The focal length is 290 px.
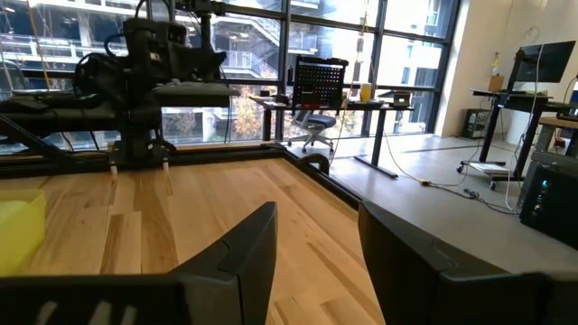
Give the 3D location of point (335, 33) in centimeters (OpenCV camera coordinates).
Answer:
(56.2, -172.3, 387.8)

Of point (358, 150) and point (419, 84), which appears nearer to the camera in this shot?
point (358, 150)

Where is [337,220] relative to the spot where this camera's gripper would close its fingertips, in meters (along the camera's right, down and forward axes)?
(0.067, 0.081, 0.403)

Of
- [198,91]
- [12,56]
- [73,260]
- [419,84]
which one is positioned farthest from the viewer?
[419,84]

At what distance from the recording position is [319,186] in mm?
657

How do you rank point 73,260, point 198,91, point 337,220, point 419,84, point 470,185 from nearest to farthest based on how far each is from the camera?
point 73,260 → point 337,220 → point 198,91 → point 470,185 → point 419,84

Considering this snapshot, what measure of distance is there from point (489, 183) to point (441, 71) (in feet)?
7.870

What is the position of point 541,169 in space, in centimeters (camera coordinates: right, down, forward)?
(207.2, 4.7, 242.1)

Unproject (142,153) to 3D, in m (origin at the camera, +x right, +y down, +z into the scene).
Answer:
(-0.341, -0.024, 0.660)

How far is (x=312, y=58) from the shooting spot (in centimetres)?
226.3

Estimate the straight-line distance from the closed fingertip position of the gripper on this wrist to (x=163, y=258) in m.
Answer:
0.341

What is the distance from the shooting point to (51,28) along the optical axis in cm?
251.4

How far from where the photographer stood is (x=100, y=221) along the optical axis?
0.451m

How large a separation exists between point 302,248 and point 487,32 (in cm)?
578.7

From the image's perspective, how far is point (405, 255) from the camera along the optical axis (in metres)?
0.071

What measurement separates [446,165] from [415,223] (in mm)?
1838

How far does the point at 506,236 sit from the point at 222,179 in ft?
7.947

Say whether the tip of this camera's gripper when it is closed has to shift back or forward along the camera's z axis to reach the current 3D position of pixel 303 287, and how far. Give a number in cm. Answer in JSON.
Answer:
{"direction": "forward", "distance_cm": 23.8}

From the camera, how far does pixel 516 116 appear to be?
4.598 m

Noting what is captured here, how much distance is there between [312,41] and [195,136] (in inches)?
75.91

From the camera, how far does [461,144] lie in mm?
4912

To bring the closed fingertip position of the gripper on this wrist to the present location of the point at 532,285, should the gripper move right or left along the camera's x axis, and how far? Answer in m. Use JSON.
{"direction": "right", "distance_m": 0.021}

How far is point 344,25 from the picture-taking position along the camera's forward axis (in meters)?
3.879

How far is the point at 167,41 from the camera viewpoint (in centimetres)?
56.3

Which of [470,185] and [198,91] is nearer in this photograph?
[198,91]

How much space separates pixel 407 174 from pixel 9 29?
392.3cm

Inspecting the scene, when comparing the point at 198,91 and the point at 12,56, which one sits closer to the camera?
the point at 198,91
